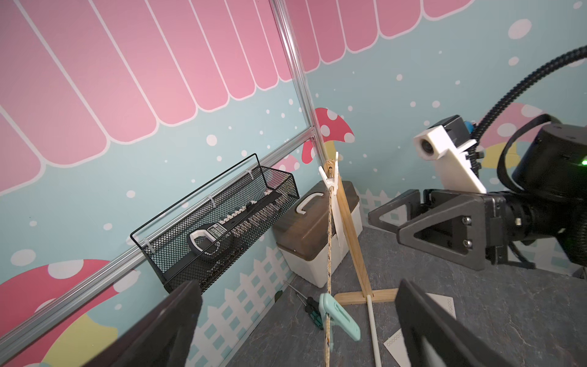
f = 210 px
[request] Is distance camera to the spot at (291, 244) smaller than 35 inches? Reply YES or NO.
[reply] YES
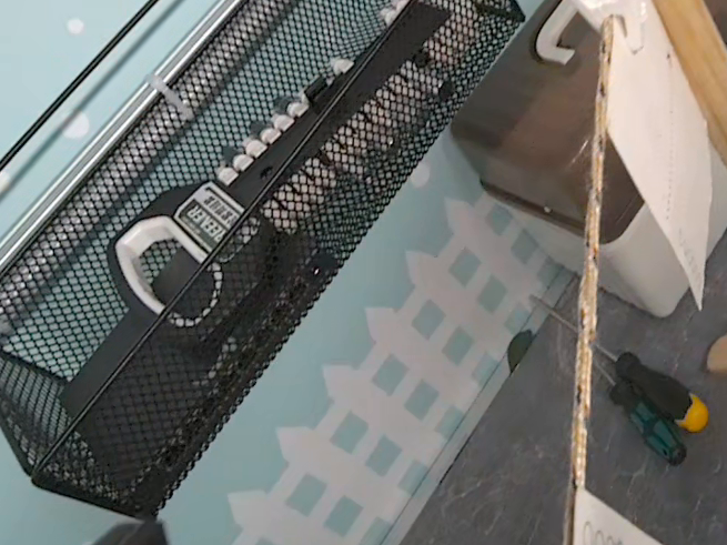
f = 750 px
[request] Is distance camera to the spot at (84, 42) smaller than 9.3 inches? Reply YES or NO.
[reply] NO
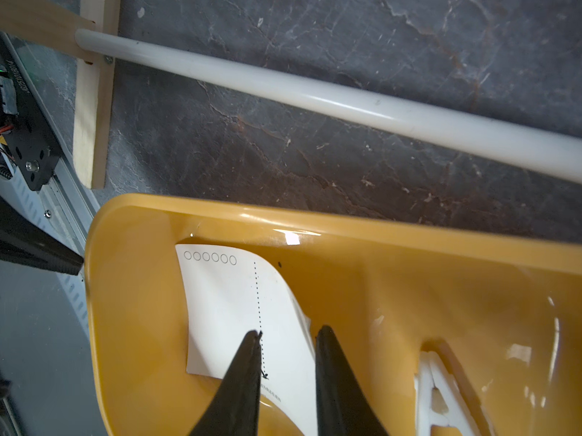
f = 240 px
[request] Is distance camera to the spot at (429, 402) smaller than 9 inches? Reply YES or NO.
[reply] YES
